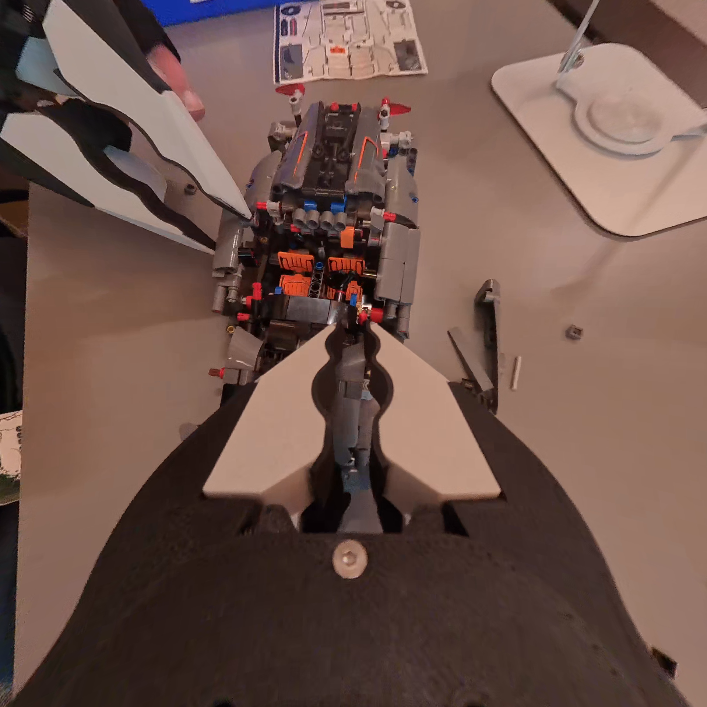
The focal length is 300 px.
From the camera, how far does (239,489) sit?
64 millimetres

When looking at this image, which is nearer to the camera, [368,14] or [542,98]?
[542,98]

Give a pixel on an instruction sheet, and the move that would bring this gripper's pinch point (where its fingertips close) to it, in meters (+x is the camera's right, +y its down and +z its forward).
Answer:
[350, 38], offset (-0.004, -0.336, 0.177)

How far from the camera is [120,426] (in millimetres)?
190

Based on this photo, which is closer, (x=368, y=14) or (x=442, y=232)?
(x=442, y=232)

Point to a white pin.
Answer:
[516, 373]

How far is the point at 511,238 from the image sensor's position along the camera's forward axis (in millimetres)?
238

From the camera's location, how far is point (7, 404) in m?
0.236

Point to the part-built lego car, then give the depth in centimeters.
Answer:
[325, 237], 18.5 centimeters

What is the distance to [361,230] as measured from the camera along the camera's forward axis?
0.579ft

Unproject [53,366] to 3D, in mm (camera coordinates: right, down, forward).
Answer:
(-206, 9, 204)

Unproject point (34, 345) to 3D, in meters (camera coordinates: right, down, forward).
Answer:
(-0.225, -0.006, 0.209)

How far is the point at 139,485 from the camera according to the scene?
17.8 centimetres

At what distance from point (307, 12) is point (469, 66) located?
0.668ft

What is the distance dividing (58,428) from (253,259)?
0.165 m

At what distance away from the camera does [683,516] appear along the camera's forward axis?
0.558 ft

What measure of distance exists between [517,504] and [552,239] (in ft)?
0.814

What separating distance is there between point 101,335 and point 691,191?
0.479 m

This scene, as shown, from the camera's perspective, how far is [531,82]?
11.70 inches

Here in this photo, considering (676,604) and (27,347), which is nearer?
(676,604)
